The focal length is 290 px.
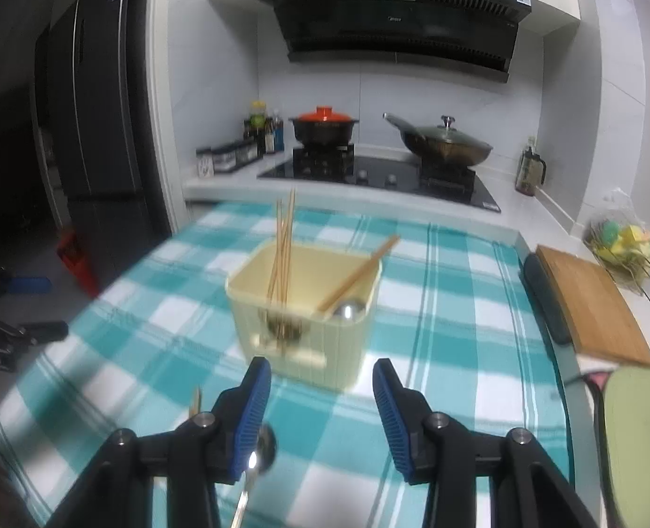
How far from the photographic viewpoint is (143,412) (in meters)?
0.282

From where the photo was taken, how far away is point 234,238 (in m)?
0.665

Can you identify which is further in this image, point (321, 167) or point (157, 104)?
point (321, 167)

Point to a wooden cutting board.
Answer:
(589,306)

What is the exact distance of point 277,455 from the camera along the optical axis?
25.9cm

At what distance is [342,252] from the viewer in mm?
371

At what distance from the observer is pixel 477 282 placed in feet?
1.709

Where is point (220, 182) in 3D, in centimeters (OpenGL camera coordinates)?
(-34.0, 27.2, -87.7)

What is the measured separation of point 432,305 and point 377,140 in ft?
3.074

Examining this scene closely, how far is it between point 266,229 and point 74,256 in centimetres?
155.6

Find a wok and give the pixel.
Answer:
(443,143)

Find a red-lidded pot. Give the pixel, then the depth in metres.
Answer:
[325,127], 0.886 metres

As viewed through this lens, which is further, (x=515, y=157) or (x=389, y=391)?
(x=515, y=157)

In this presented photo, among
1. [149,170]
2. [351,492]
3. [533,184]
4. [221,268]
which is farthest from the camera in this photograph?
[533,184]

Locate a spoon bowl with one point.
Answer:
[349,311]

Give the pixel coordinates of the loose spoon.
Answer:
(259, 452)

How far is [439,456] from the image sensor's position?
61 mm

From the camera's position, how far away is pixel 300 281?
412mm

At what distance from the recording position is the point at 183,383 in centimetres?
33.0

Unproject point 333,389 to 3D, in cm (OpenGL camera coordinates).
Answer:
(1.0, -15.2, -32.9)

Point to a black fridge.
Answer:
(85, 117)

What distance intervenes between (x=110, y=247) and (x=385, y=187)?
4.171ft

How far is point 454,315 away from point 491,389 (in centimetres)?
15.1
